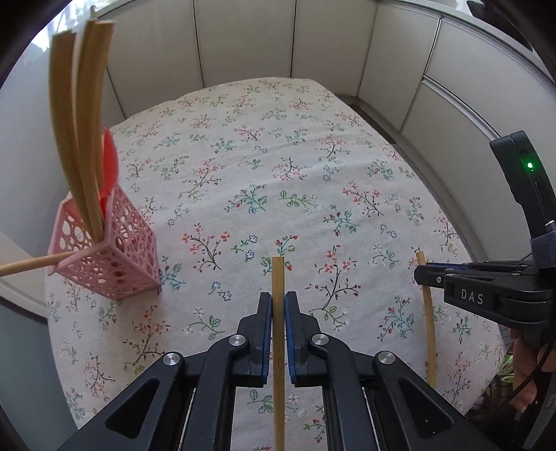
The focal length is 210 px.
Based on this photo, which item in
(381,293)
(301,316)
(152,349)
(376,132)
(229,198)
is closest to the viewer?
(301,316)

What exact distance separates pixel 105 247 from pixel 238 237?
5.41 inches

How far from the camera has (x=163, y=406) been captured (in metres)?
0.040

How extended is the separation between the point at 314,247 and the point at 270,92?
1.290 feet

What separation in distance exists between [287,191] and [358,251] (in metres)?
0.110

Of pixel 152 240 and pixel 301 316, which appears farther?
pixel 152 240

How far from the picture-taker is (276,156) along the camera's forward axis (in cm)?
29.4

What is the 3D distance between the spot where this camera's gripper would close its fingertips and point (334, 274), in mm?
98

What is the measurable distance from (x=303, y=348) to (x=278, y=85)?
0.538 m

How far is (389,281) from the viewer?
208 millimetres

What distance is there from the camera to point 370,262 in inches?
8.57

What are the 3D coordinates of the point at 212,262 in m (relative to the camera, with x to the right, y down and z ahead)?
(-0.068, 0.020, 0.210)

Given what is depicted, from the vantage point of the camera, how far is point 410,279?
0.209 meters

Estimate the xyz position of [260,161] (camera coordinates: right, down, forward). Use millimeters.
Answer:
(-26, -116, 287)

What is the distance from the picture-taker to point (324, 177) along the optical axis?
0.880ft

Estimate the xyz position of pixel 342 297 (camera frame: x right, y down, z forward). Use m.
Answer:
(0.062, 0.053, 0.200)

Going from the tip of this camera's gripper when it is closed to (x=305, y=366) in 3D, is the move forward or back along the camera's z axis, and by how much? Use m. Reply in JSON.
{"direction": "back", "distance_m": 0.065}

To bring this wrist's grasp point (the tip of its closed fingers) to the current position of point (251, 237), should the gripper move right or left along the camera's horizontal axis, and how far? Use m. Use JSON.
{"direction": "left", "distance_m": 0.029}

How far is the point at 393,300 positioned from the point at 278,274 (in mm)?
147

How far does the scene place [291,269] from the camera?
0.693 ft

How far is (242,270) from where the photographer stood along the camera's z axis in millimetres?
208

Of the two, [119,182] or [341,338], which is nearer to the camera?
[341,338]

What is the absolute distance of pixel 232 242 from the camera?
0.221 m

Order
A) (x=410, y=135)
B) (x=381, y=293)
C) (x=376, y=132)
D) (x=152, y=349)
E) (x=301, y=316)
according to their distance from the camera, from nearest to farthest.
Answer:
(x=301, y=316) < (x=152, y=349) < (x=381, y=293) < (x=376, y=132) < (x=410, y=135)

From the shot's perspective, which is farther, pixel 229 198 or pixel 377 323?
pixel 229 198

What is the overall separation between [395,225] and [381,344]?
146 mm

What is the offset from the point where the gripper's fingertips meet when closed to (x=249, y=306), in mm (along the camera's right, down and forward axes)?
(-27, 24, 61)
